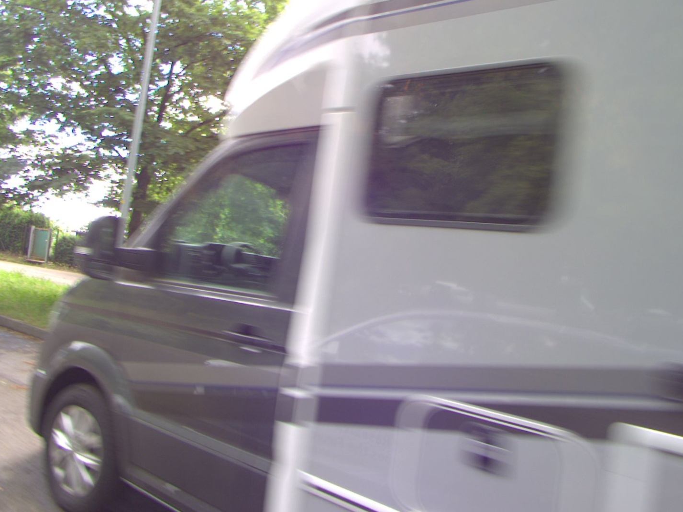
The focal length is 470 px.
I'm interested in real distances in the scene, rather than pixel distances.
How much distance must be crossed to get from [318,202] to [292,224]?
160 millimetres

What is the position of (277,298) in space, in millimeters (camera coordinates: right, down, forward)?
(-281, 181, 2065)

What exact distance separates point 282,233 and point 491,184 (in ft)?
2.95

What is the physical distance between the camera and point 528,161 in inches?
66.2

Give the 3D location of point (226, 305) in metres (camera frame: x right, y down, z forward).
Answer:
(-0.53, 0.22, 2.17)

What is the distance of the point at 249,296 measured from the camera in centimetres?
216

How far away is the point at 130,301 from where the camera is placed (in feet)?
8.27

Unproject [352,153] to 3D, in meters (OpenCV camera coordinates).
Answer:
(0.04, -0.37, 1.78)

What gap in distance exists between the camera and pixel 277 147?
2277 millimetres

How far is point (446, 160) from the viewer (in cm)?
174

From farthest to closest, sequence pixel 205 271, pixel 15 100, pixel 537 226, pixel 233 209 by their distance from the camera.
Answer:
pixel 15 100, pixel 205 271, pixel 233 209, pixel 537 226

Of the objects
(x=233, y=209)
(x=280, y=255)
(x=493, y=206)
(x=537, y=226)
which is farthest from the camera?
(x=233, y=209)

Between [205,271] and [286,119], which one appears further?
[205,271]

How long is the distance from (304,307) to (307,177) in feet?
1.84

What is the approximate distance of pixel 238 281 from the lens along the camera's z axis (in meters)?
2.41

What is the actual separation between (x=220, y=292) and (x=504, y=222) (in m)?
1.40

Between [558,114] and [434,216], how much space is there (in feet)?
1.74

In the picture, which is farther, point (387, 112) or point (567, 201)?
point (387, 112)

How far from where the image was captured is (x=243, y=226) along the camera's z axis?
228 centimetres

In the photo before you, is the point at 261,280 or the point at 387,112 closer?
the point at 387,112

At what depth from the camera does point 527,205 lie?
5.03ft

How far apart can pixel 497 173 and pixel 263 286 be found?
1.13 metres

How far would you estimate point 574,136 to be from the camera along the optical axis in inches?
51.0
